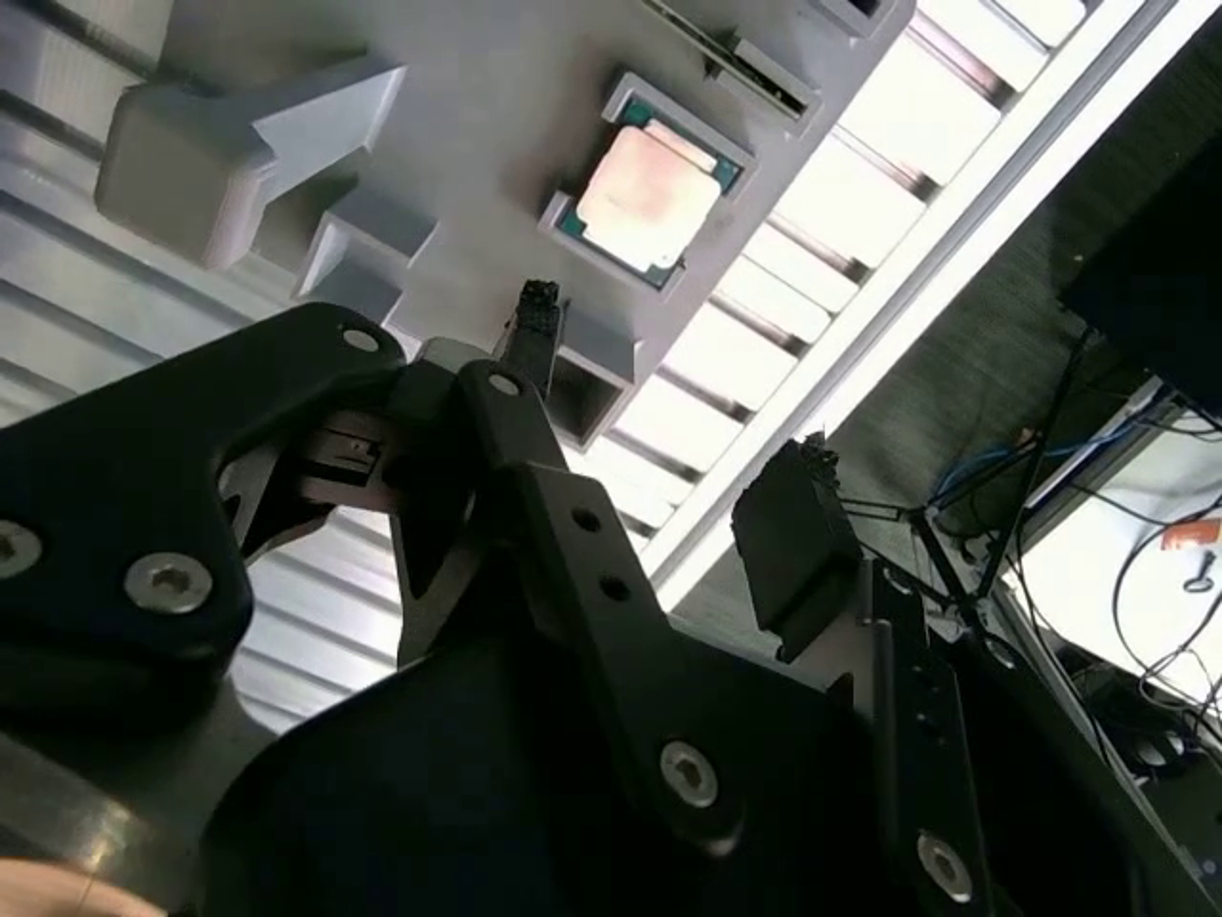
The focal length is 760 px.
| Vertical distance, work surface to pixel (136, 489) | 9.6 inches |
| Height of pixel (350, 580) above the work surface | 0.0 inches |
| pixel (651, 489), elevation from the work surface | 0.0 inches |
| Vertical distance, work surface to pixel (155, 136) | 5.4 inches |
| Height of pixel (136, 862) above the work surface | 10.5 inches |
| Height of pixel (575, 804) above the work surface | 10.3 inches |
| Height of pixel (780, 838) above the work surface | 10.3 inches |
